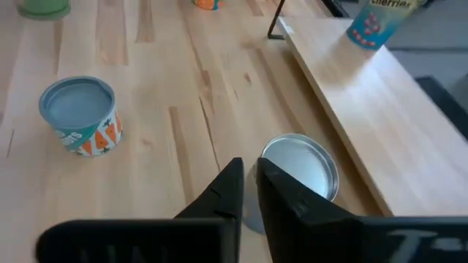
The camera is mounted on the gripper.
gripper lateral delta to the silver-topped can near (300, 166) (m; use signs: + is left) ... -0.043
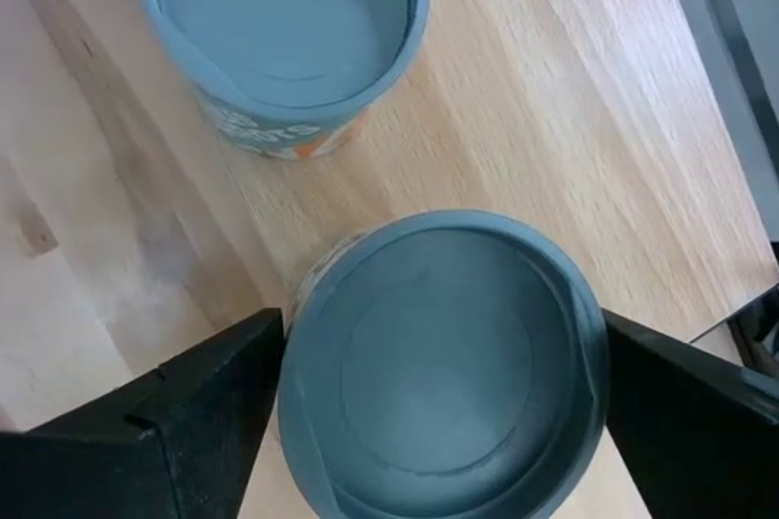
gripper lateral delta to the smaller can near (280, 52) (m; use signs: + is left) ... 0.037
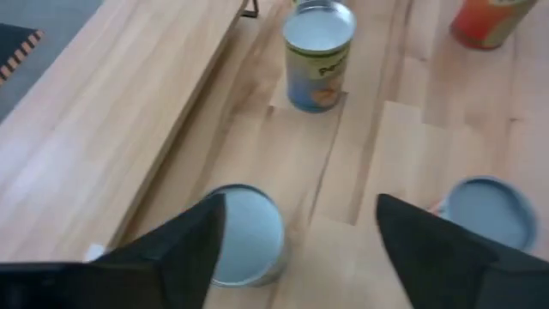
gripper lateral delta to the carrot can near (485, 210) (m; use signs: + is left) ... -0.160
